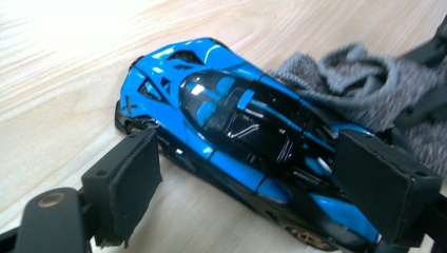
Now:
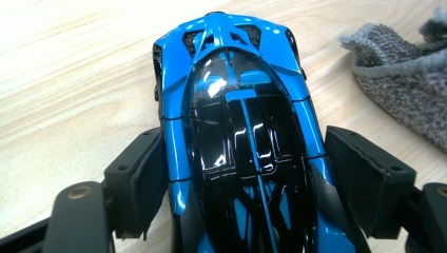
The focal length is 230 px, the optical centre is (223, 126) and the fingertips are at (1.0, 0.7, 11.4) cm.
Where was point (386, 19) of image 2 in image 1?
[290, 12]
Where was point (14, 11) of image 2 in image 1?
out of view
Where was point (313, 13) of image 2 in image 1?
[238, 8]
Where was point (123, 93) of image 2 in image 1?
[84, 82]
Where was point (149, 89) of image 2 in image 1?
[109, 76]
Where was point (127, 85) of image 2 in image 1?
[85, 75]
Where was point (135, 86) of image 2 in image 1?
[94, 75]
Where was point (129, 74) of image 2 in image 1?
[85, 65]
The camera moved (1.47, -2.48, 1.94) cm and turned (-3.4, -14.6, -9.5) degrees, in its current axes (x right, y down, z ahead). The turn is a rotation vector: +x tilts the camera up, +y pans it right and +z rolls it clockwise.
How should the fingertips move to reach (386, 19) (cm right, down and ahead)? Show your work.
Same point in image 1: (290, 12)
Lens distortion: small
With the camera's turn undone = (290, 12) rotated by (3.4, 14.6, 9.5) degrees = (387, -2)
Disparity in y = -2 − 19 = -21 px
Pixels from centre = -2 − 126 = -128 px
Depth = (focal length × move down − pixels from centre × move ahead) ÷ disparity = (230 × (-2.48) − (-128) × 1.94) ÷ (-21) = (-570.4 − (-248.32)) ÷ (-21) = -322.08 ÷ (-21) = 15.3 cm
Right of the camera ≈ 11.0 cm
Down from the camera ≈ -7.2 cm
Offset = (right, down, depth) − fingertips = (11.0, -7.2, 15.3) − (1.0, 0.7, 11.4) = (10.0, -7.9, 3.9) cm
Between the fingers? no
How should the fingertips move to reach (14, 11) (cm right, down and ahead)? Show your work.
Same point in image 1: out of view, so can't triangulate
Depth by eye ≈ 13.7 cm
Right of the camera ≈ -12.6 cm
Down from the camera ≈ -6.9 cm
Offset = (right, down, depth) − fingertips = (-12.6, -6.9, 13.7) − (1.0, 0.7, 11.4) = (-13.6, -7.6, 2.3) cm
Between the fingers? no
